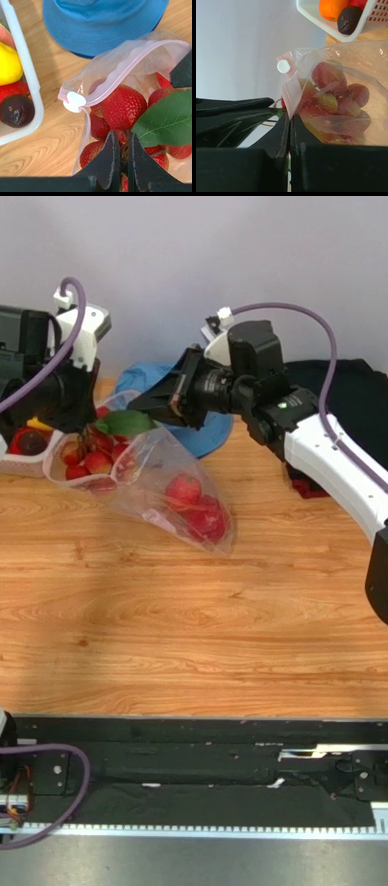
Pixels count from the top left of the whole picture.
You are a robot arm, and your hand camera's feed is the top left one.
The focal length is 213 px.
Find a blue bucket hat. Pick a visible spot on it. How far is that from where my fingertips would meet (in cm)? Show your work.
Where the fingertips would meet: at (125, 137), depth ≈ 14.9 cm
Blue bucket hat: at (106, 15), depth ≈ 36.4 cm
Forward = object depth - fingertip depth = 36.4 - 14.9 = 21.5 cm
Right of the fingertips ≈ -3.4 cm
Down from the fingertips ≈ -18.2 cm
Distance = sqrt(forward^2 + right^2 + down^2) = sqrt(21.5^2 + (-3.4)^2 + (-18.2)^2) = 28.4 cm
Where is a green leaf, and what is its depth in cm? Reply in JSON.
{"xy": [185, 116], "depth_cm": 16.3}
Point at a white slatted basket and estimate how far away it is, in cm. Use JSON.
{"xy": [32, 84], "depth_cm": 32.5}
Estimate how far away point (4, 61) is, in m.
0.313
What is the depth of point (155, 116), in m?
0.162
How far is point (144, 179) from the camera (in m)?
0.072
